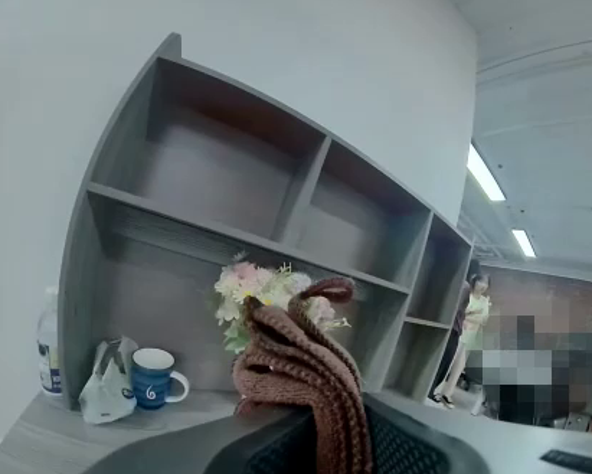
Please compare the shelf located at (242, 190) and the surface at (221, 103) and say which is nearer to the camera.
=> surface at (221, 103)
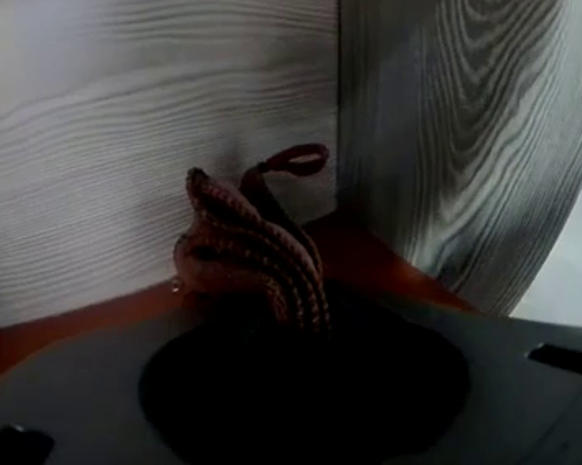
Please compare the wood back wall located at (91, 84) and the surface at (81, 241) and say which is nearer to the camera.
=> wood back wall located at (91, 84)
